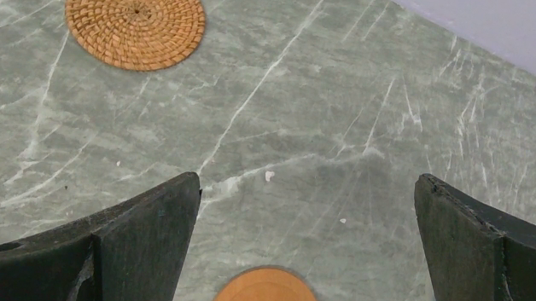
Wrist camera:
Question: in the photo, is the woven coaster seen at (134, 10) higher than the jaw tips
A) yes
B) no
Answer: A) yes

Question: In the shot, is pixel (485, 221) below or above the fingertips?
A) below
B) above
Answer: A) below

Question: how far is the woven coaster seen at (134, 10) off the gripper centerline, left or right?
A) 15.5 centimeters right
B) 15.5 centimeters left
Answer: B) 15.5 centimeters left

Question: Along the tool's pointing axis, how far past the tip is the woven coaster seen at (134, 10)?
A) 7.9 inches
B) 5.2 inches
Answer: A) 7.9 inches

